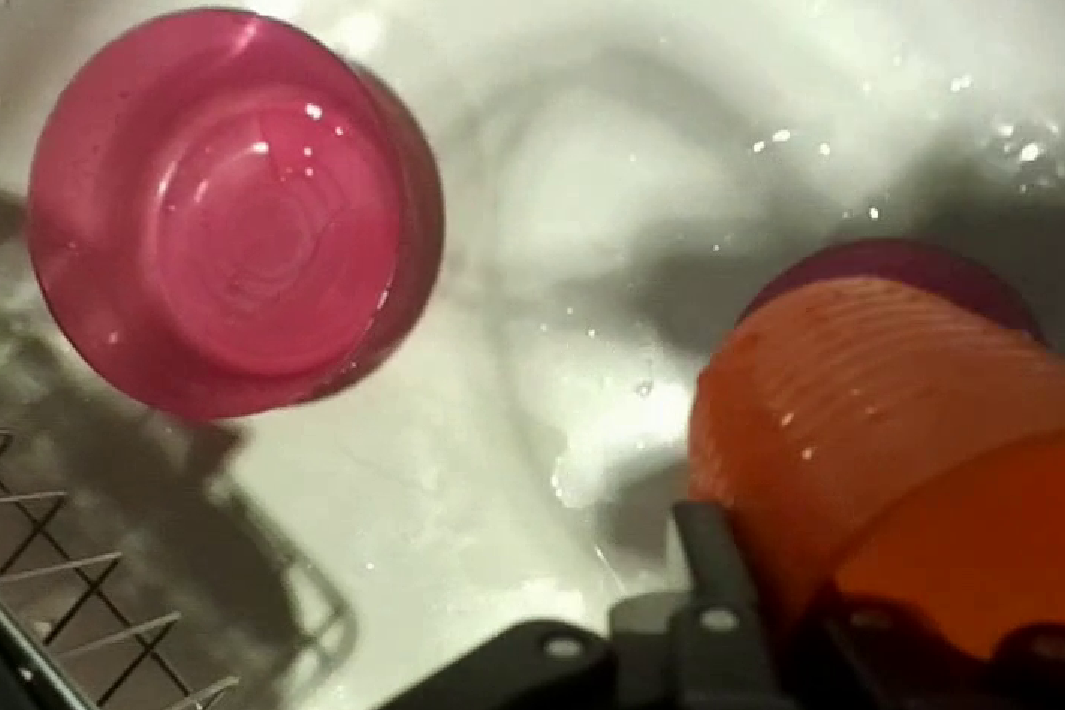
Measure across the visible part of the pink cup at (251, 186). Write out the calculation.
Actual size ~ 12.2 cm
Edge pixels: (119, 387), (337, 56)
Size in the image = sqrt((337 - 119)**2 + (387 - 56)**2) = 396 px
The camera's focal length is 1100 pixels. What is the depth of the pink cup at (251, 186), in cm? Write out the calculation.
Distance = focal length * actual size / size in the image = 1100 * 12.2 / 396 = 33.9 cm
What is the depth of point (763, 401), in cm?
17.5
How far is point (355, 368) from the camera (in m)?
0.37
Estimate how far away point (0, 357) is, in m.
0.39
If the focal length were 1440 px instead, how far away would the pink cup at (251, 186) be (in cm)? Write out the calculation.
Distance = focal length * actual size / size in the image = 1440 * 12.2 / 396 = 44.4 cm
